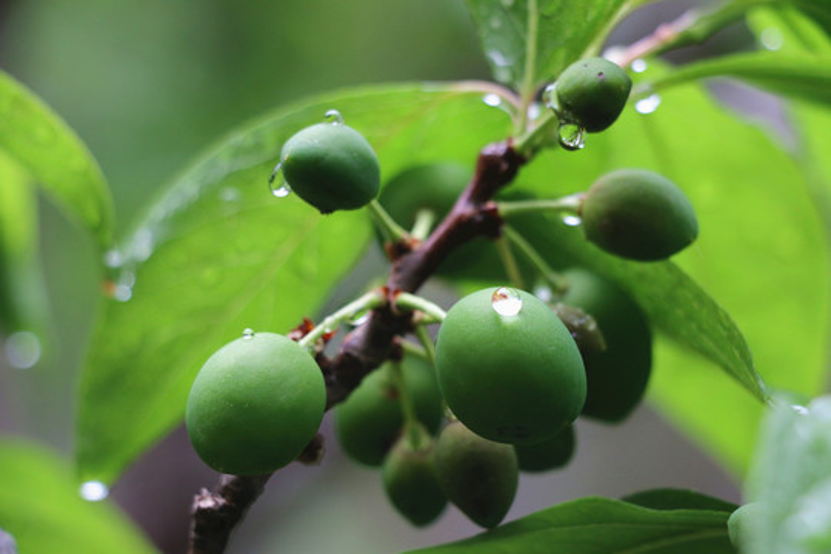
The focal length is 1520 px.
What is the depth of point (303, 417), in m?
0.112
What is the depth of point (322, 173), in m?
0.120
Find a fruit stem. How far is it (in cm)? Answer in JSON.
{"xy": [342, 316], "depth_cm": 12.4}
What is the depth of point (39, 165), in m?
0.149
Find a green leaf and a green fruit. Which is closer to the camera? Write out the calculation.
Green leaf: at (243, 257), depth ≈ 15.5 cm
Green fruit: at (510, 368), depth ≈ 10.9 cm
Comparison: 10.9 < 15.5
Closer to the camera: green fruit
